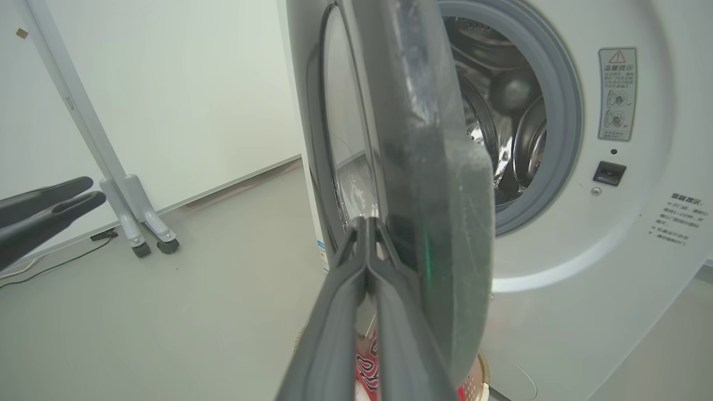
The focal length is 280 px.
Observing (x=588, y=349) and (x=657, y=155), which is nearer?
(x=657, y=155)

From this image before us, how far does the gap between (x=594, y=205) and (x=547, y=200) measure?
41 millimetres

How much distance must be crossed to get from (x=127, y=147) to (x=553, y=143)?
111.3cm

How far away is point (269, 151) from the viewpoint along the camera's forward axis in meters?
1.064

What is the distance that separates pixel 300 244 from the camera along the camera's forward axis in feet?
2.692

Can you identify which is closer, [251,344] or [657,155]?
[657,155]

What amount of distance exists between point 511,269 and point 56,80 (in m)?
1.190

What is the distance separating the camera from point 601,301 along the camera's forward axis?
0.938 feet

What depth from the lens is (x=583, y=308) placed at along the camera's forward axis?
30.4cm

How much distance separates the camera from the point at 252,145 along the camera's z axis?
1.029 meters

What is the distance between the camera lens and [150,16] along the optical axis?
2.519 ft

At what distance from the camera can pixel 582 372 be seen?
0.339 meters

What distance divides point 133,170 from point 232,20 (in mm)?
589

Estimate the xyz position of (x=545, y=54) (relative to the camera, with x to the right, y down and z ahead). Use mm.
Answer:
(176, -134, 244)

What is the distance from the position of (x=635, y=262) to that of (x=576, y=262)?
0.174ft

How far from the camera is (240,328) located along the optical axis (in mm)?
607

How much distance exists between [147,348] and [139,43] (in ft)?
2.741

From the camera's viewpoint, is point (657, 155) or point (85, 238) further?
point (85, 238)

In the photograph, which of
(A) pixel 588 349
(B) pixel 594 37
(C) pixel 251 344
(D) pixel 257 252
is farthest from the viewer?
(D) pixel 257 252

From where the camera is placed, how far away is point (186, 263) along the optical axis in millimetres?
823

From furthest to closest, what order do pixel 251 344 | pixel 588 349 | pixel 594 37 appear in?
pixel 251 344 → pixel 588 349 → pixel 594 37

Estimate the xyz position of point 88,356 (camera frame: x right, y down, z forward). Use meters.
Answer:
(-0.601, 0.356, 0.591)

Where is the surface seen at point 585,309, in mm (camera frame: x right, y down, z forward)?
(267, 127, 303)
